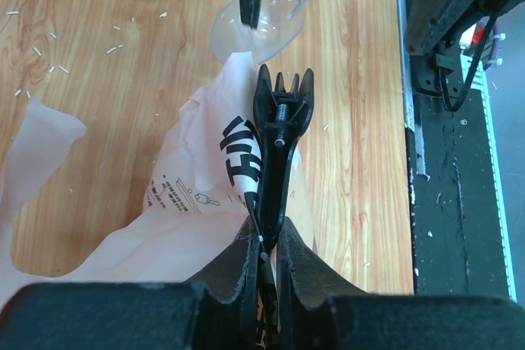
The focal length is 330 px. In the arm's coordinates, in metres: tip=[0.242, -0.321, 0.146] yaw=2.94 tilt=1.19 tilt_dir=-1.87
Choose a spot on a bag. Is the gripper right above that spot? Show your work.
Bag: at (189, 223)
Where the gripper would land: (268, 223)
Offset right in the image ≈ -0.035 m
Offset up in the image ≈ 0.001 m
Image right, in the arm's axes = (cos(yaw), sin(yaw)) = (cos(2.94), sin(2.94)) = (-0.980, 0.200)
Image up, in the arm's axes = (-sin(yaw), cos(yaw)) = (-0.200, -0.980)
Move = offset right × image right + offset up × image up = -0.035 × (-0.980, 0.200) + 0.001 × (-0.200, -0.980) = (0.034, -0.008) m
Goal = tip + move = (0.242, -0.321) + (0.034, -0.008) = (0.276, -0.329) m
Length of the move = √(0.034² + (-0.008)²) = 0.035 m
Lined up (within 0.02 m)? 0.035 ≥ 0.02, so no
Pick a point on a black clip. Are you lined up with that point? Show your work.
Black clip: at (282, 109)
Where the gripper would land: (268, 223)
Offset right in the image ≈ -0.002 m
Offset up in the image ≈ 0.043 m
Image right, in the arm's axes = (cos(yaw), sin(yaw)) = (cos(2.94), sin(2.94)) = (-0.980, 0.200)
Image up, in the arm's axes = (-sin(yaw), cos(yaw)) = (-0.200, -0.980)
Move = offset right × image right + offset up × image up = -0.002 × (-0.980, 0.200) + 0.043 × (-0.200, -0.980) = (-0.007, -0.043) m
Goal = tip + move = (0.242, -0.321) + (-0.007, -0.043) = (0.235, -0.364) m
Length of the move = √((-0.007)² + (-0.043)²) = 0.044 m
Lined up (within 0.02 m)? 0.044 ≥ 0.02, so no
